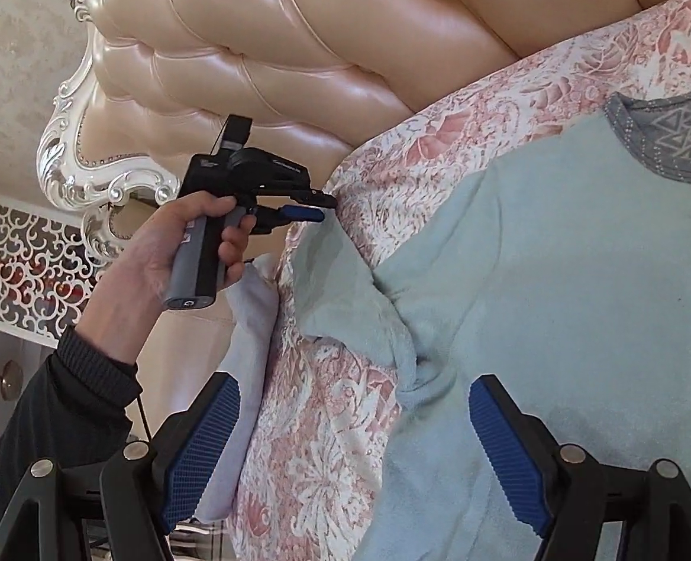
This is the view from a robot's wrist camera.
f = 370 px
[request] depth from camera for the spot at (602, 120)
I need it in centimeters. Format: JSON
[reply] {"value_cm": 13.0}
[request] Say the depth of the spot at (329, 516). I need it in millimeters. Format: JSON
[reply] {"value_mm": 204}
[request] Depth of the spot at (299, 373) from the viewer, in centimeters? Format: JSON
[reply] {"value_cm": 31.4}
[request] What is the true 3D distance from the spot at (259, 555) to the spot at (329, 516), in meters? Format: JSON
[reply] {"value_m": 0.166}
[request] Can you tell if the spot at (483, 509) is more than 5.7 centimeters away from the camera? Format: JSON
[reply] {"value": true}
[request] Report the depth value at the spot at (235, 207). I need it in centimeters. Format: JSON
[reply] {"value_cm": 31.0}
